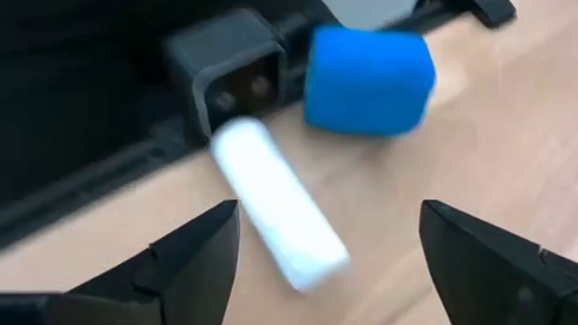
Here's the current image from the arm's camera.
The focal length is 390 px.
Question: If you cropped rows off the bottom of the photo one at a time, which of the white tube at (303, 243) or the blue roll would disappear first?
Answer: The white tube.

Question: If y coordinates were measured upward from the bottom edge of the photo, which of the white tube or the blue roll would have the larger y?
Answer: The blue roll.

